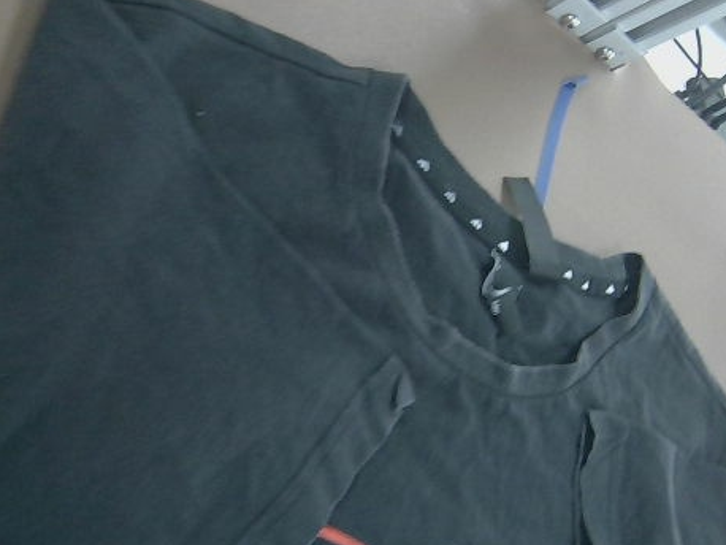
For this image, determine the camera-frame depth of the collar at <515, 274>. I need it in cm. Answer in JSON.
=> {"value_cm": 37.7}
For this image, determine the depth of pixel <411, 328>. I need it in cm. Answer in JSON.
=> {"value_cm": 33.1}
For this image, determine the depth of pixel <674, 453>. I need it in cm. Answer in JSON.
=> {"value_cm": 41.7}
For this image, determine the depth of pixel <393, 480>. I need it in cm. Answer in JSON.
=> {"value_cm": 31.3}
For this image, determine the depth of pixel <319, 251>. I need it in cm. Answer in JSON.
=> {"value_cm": 31.0}
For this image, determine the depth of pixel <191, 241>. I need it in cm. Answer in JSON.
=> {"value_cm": 27.5}
